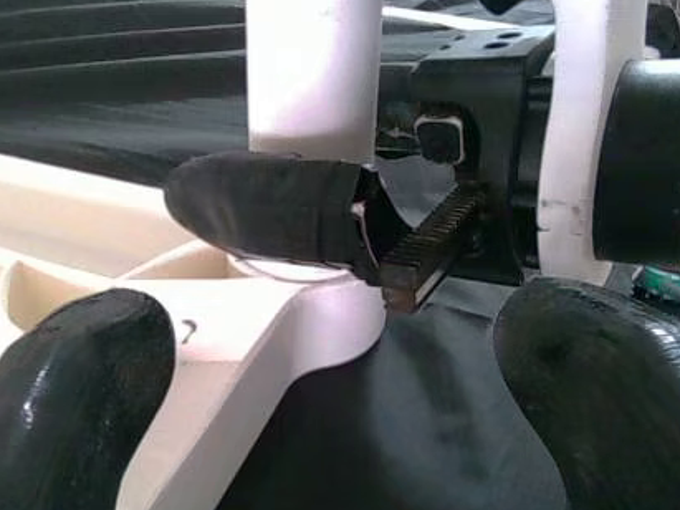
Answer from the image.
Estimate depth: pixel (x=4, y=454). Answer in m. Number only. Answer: 0.058
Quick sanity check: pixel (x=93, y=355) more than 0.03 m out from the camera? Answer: Yes.
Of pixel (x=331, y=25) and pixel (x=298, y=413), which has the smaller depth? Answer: pixel (x=331, y=25)
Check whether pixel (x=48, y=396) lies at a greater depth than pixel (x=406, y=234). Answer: No.
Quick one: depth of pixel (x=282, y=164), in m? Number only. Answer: 0.167
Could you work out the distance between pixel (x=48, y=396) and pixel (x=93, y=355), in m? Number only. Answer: 0.010
